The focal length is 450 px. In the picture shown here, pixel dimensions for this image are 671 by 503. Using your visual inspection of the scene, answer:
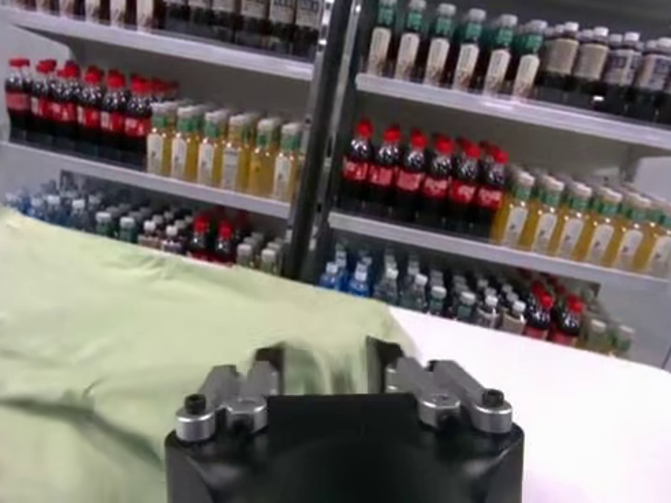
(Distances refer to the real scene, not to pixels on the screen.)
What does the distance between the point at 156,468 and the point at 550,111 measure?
114.5cm

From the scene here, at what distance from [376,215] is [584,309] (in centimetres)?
64.3

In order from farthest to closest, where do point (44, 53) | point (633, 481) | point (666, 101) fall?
point (44, 53)
point (666, 101)
point (633, 481)

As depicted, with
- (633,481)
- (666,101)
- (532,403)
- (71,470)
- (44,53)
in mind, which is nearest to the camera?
(71,470)

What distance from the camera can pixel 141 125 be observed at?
120.6cm

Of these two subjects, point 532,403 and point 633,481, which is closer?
point 633,481

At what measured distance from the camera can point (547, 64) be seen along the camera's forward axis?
1.116 meters

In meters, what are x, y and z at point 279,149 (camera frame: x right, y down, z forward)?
(-0.154, -0.277, 1.217)

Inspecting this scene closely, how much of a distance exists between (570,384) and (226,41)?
1.123 metres

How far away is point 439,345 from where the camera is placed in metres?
0.436

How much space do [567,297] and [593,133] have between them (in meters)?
0.448

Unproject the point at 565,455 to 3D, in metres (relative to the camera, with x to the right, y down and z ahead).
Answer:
(0.161, 0.143, 0.317)

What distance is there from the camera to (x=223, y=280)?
1.499 feet

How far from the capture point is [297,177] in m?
1.096

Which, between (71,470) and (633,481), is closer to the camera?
(71,470)

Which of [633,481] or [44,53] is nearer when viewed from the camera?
[633,481]

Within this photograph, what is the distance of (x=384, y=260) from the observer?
1316 mm

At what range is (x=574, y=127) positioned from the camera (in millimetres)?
1099

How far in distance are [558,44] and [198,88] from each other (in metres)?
1.045

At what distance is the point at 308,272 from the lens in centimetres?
119.0

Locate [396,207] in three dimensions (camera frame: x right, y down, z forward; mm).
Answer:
(164, -119, 1213)

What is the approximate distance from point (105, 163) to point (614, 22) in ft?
4.875

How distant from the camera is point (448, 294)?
1304 mm
